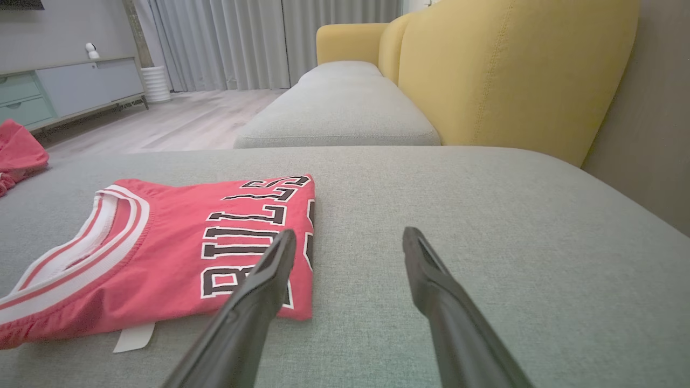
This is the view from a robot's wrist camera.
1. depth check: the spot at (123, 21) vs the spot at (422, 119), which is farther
spot at (123, 21)
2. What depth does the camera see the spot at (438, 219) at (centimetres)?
27.1
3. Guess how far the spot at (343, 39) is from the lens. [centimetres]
259.5
